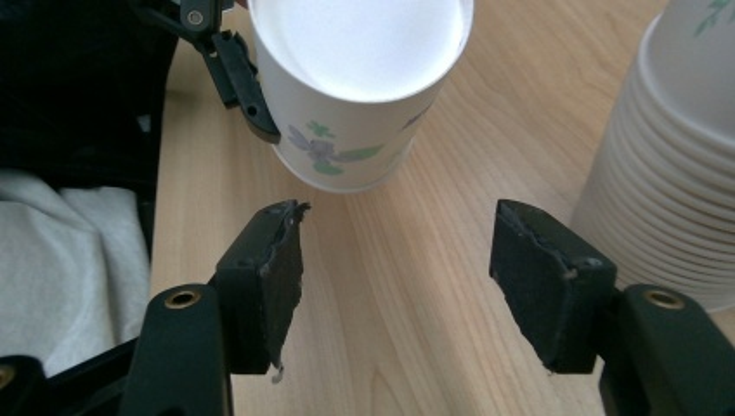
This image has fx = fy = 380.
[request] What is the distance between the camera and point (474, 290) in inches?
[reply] 7.3 inches.
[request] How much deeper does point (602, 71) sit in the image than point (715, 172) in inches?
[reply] 5.6 inches.
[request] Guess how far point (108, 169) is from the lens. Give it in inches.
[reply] 13.0 inches.
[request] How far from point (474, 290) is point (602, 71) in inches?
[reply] 6.5 inches.
